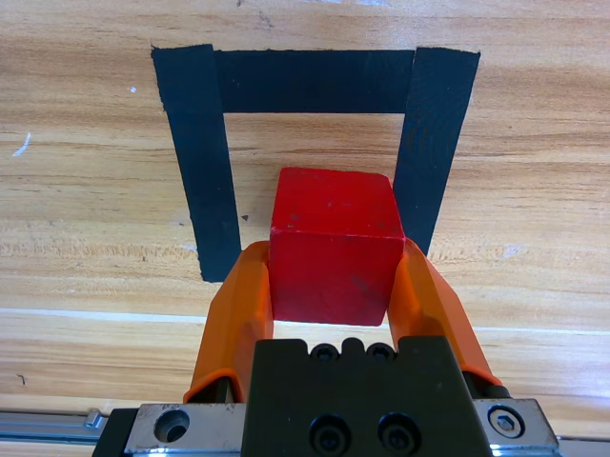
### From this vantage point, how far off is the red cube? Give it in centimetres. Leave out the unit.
11.4

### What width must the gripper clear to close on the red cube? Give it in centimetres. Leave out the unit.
4.1

